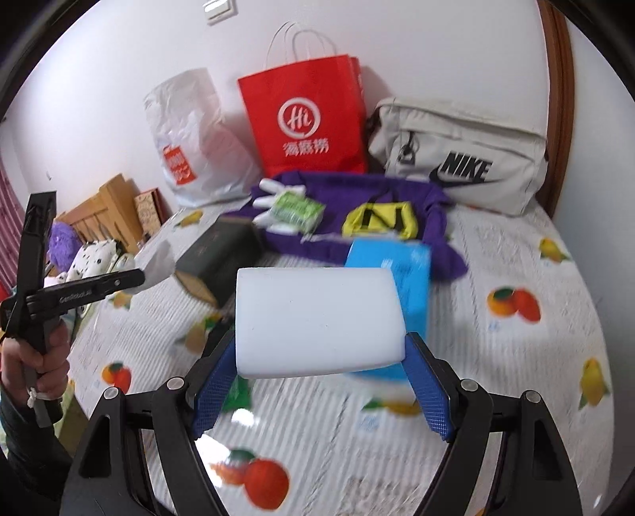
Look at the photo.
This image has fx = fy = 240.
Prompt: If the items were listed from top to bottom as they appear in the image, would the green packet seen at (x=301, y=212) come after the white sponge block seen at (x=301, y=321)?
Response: No

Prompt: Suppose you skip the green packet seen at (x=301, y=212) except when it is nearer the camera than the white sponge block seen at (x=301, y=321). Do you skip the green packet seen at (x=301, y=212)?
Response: Yes

